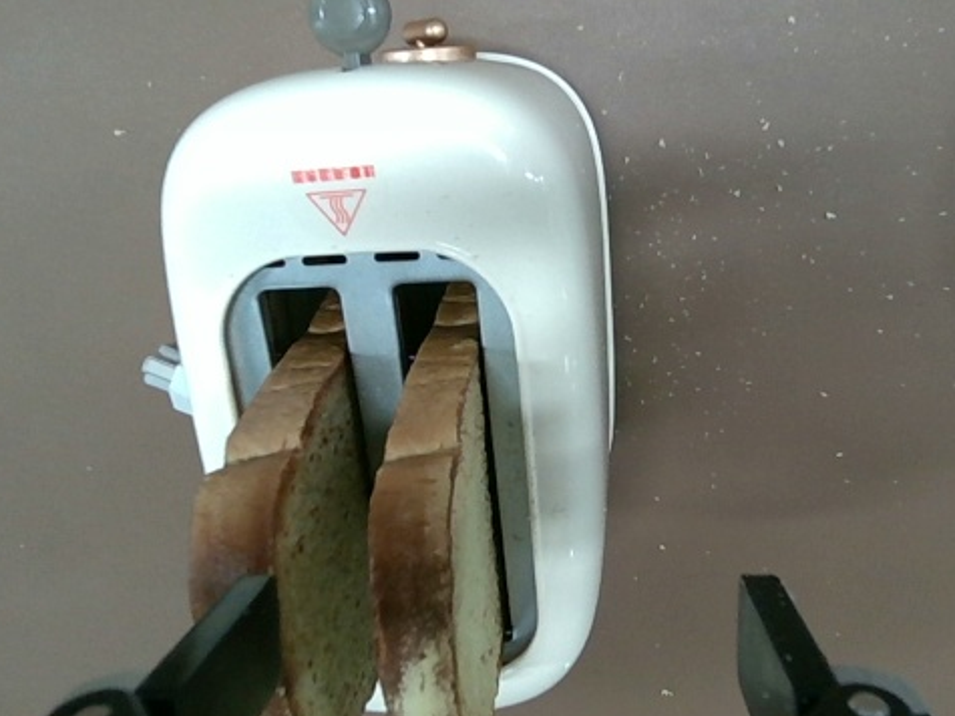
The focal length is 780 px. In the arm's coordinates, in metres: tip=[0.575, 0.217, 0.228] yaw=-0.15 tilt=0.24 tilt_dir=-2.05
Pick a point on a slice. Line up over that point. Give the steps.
Slice: at (435, 578)
Where the gripper would land: (545, 423)
Offset right in the image ≈ -0.018 m
Offset up in the image ≈ -0.003 m
Image right, in the arm's axes = (cos(yaw), sin(yaw)) = (cos(-0.15), sin(-0.15)) = (0.989, -0.149)
Image up, in the arm's axes = (-sin(yaw), cos(yaw)) = (0.149, 0.989)
Move = offset right × image right + offset up × image up = -0.018 × (0.989, -0.149) + (-0.003) × (0.149, 0.989) = (-0.018, 0.000) m
Target = tip + move = (0.575, 0.217) + (-0.018, 0.000) = (0.557, 0.217) m
Length of the move = √((-0.018)² + 0.000²) = 0.018 m
Lined up already (within 0.02 m)? 0.018 < 0.02, so yes
